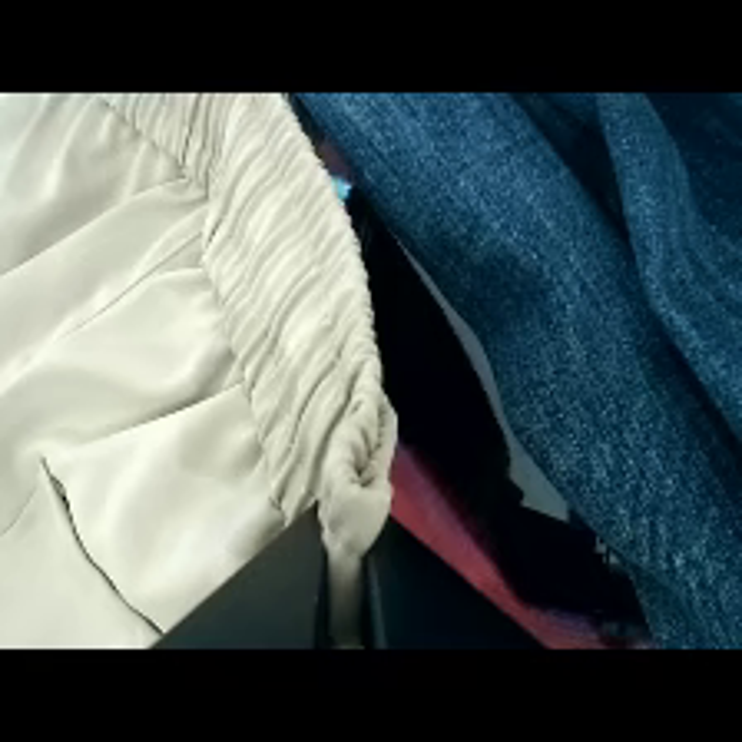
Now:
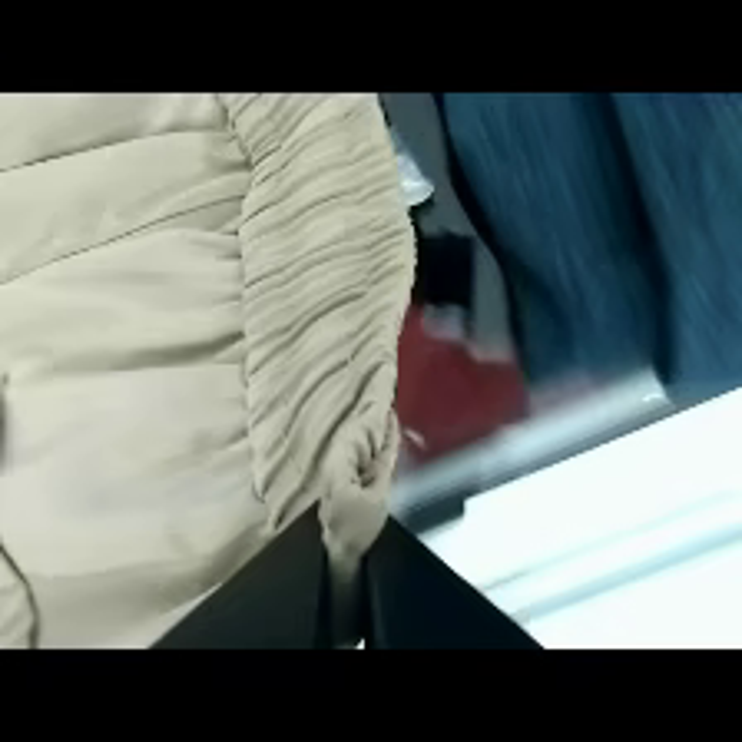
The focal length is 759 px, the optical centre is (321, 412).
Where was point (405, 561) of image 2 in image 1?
on the gripper
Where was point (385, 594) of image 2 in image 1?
on the gripper
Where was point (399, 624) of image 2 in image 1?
on the gripper
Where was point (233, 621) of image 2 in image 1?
on the gripper
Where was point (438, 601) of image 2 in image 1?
on the gripper
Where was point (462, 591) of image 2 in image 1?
on the gripper
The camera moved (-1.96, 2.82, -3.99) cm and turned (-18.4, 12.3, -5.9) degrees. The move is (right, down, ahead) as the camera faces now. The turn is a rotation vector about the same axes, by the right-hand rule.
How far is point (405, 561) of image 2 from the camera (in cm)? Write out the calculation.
Match in image 1: it moves with the camera, so can't triangulate
Depth ≈ 12.9 cm
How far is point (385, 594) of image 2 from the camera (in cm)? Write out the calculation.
Match in image 1: it moves with the camera, so can't triangulate
Depth ≈ 12.0 cm
